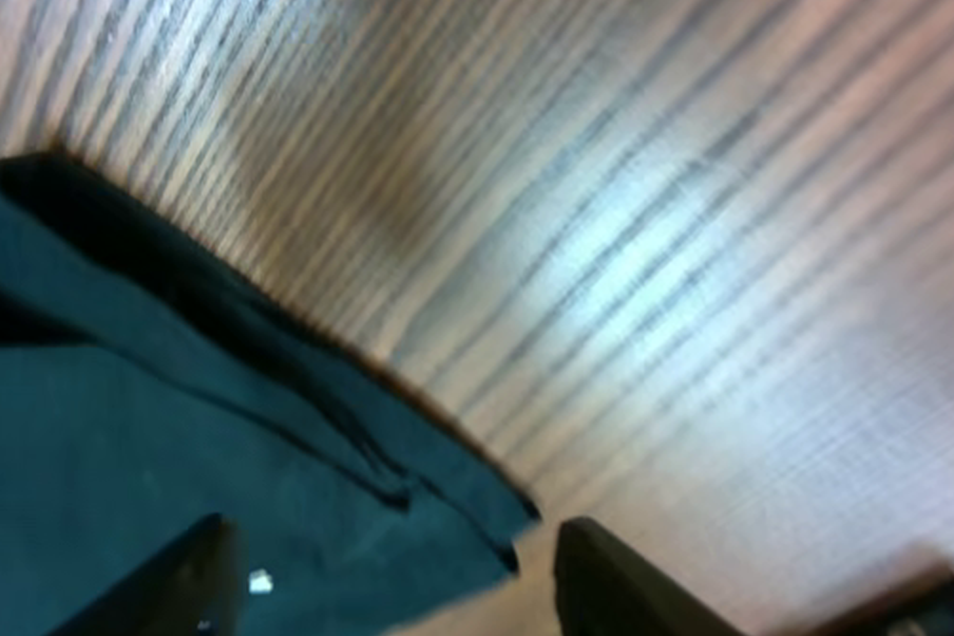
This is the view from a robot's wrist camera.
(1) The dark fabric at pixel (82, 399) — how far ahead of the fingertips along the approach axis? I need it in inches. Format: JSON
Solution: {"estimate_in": 2.0}
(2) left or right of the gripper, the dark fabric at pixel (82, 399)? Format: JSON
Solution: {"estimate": "left"}
